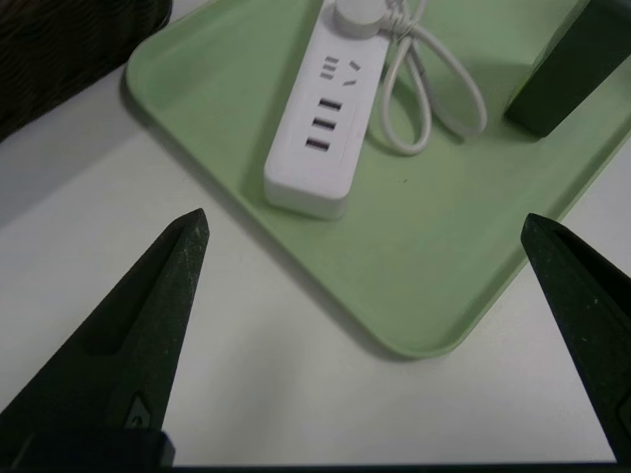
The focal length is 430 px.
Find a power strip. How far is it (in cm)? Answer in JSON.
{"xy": [318, 140], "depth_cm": 23.8}
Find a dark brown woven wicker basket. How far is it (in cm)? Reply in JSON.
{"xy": [8, 53], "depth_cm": 20.3}
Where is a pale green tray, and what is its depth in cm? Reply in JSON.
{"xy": [417, 258], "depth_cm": 25.4}
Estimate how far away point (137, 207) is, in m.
0.25
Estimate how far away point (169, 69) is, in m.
0.28
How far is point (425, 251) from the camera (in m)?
0.26
